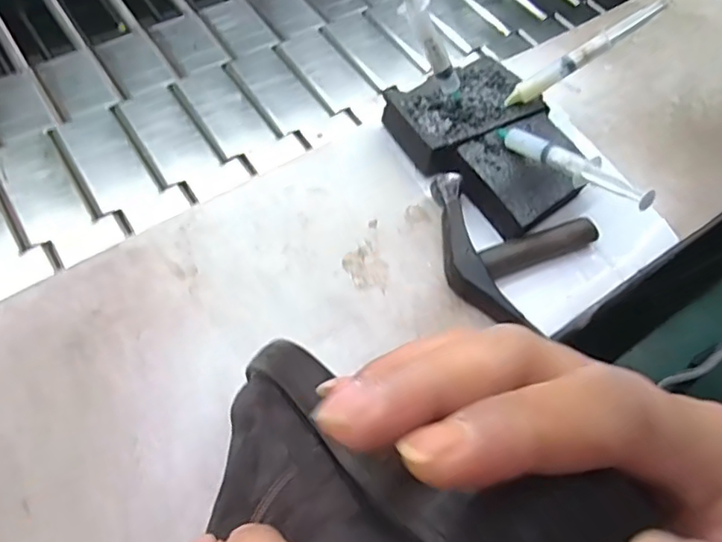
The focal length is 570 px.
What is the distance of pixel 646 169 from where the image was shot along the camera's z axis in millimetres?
517

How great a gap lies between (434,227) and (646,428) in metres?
0.351

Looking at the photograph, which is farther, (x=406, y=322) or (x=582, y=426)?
(x=406, y=322)

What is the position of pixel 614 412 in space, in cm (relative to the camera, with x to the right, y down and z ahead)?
(5.5, 3.1, 12.4)

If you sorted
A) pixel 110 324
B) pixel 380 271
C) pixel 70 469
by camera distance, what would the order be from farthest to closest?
pixel 380 271 → pixel 110 324 → pixel 70 469

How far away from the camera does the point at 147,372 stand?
1.276 feet

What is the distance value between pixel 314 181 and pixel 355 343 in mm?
151

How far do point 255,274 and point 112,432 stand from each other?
145 mm

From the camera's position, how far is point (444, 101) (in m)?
0.502

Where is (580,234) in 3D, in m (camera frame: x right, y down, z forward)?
(0.175, -0.029, 0.455)

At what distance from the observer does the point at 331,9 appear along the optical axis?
695mm

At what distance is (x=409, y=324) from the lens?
0.424 metres

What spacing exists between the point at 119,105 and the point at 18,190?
5.20 inches

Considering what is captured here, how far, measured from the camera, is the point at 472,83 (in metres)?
0.520

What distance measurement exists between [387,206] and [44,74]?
403mm

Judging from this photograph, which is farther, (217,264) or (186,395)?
(217,264)

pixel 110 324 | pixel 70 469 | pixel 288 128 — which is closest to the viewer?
pixel 70 469

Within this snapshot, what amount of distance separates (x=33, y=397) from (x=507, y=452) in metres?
0.357

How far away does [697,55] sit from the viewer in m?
0.593

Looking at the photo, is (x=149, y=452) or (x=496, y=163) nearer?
(x=149, y=452)

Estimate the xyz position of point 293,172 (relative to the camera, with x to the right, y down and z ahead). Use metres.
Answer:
(-0.058, -0.084, 0.488)

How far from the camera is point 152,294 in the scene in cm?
41.8

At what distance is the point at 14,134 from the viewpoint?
21.78 inches
